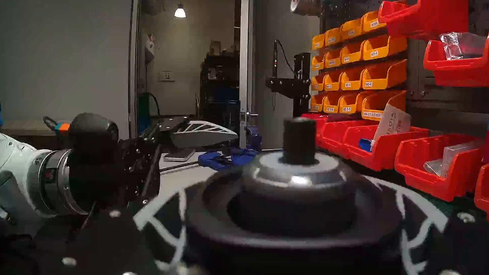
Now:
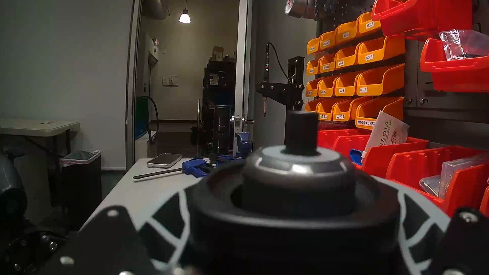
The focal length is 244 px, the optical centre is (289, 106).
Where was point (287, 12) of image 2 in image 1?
[292, 10]
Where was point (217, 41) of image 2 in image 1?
[213, 35]
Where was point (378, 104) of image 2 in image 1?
[382, 97]
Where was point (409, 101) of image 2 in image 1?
[411, 94]
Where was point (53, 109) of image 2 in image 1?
[55, 108]
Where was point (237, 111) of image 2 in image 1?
[242, 105]
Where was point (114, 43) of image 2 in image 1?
[114, 40]
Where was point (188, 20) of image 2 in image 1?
[183, 15]
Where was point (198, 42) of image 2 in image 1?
[193, 36]
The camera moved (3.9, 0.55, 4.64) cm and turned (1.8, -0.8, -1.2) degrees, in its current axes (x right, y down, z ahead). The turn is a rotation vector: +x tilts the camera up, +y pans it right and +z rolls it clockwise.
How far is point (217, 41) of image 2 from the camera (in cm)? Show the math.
Same point in image 1: (213, 35)
Lens distortion: small
Corrected for the turn = (213, 35) rotated by (-1.8, 0.8, 1.2) degrees = (219, 42)
Disparity in x = 219 - 217 = 2 px, too small to triangulate
Estimated depth ≈ 424.3 cm
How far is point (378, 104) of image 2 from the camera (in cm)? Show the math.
Same point in image 1: (382, 97)
Lens distortion: small
Corrected for the turn = (382, 97) rotated by (-1.8, 0.8, 1.2) degrees = (386, 107)
Disparity in x = 386 - 378 = 8 px, too small to triangulate
Estimated depth ≈ 59.9 cm
